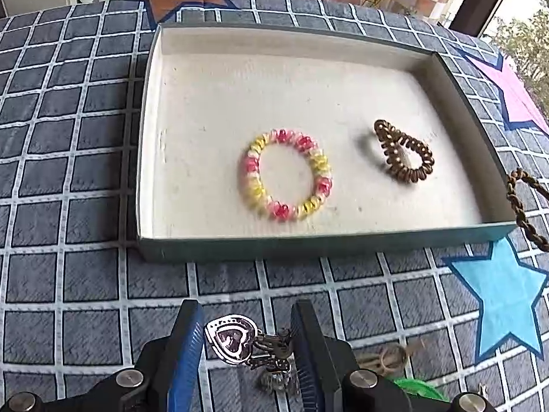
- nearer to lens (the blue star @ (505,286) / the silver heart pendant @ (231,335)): The silver heart pendant
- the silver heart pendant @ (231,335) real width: 1.8 cm
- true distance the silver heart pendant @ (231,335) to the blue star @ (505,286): 25.1 cm
